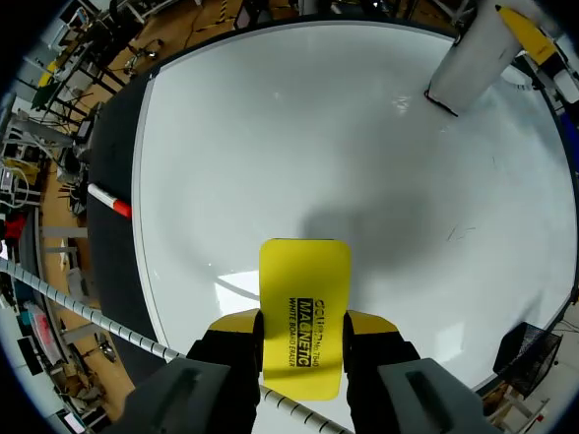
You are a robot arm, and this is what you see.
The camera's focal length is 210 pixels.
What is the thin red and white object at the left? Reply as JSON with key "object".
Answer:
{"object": "marker"}
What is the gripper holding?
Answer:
a yellow magnetic whiteboard eraser
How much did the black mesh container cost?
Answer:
I can't tell its cost from the photo.
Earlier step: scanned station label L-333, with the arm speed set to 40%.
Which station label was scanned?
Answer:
The scanned station label was L-333.
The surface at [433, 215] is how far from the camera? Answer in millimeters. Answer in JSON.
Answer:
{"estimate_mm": 164}
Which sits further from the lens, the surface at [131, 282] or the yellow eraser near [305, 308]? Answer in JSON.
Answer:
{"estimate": "surface at [131, 282]"}
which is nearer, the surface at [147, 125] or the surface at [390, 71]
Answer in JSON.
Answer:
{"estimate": "surface at [390, 71]"}
